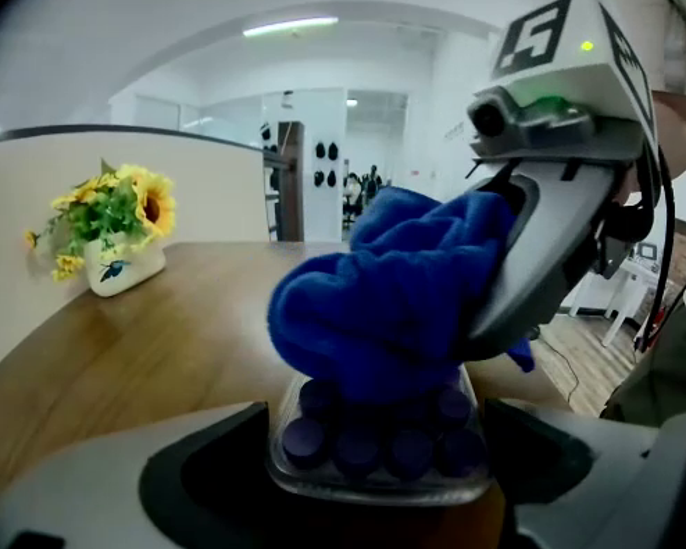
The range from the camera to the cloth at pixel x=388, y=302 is 7.1 cm.
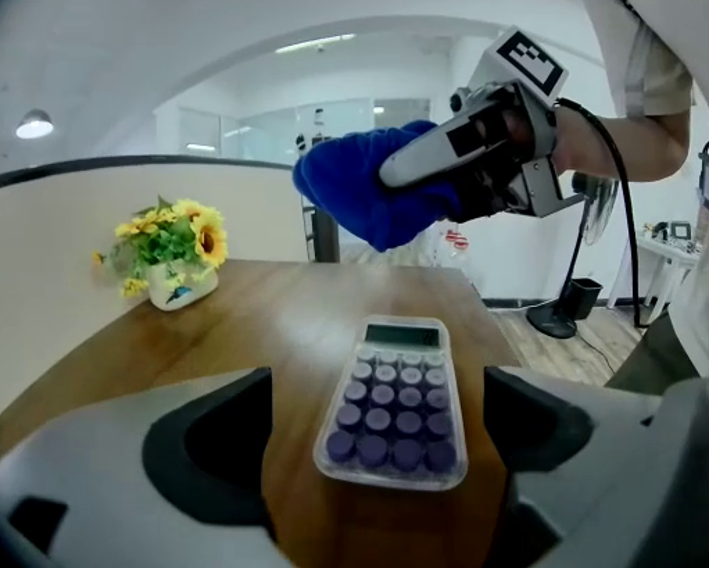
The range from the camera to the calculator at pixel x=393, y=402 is 14.1 cm.
